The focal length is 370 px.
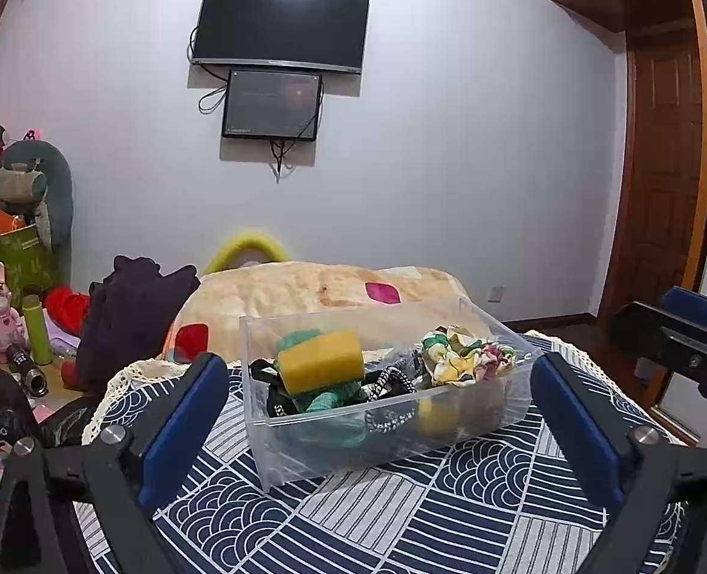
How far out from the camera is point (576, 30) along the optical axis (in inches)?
60.92

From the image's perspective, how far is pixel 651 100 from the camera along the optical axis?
1491mm

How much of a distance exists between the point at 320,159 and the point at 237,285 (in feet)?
2.95

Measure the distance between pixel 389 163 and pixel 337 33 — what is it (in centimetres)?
63.9

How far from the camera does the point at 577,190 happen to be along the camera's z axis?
74.11 inches

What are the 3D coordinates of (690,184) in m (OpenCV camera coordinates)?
(1.808, -0.504, 1.322)

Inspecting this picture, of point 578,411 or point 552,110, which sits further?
point 552,110

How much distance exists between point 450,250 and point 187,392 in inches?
71.66

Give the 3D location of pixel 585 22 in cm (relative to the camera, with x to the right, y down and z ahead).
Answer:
(143.7, -162.7, 153.8)

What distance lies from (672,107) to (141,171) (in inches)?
110.44

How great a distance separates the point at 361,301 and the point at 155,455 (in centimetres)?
77.7

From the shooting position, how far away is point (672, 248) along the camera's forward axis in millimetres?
1501

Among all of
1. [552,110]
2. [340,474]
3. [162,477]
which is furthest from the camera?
[552,110]

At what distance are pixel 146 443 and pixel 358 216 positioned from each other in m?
1.63

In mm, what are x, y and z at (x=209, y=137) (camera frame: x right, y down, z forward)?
(-622, -616, 1403)

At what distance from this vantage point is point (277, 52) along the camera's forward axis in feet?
4.20

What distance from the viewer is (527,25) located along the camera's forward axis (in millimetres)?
1492

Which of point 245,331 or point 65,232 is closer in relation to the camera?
point 245,331

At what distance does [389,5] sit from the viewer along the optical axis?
134.8 cm

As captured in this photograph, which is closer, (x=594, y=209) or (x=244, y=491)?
(x=244, y=491)

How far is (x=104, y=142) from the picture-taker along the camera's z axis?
4.221 ft

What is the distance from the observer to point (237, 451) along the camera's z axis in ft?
0.95

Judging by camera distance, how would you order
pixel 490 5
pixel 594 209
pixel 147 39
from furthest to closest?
1. pixel 594 209
2. pixel 490 5
3. pixel 147 39
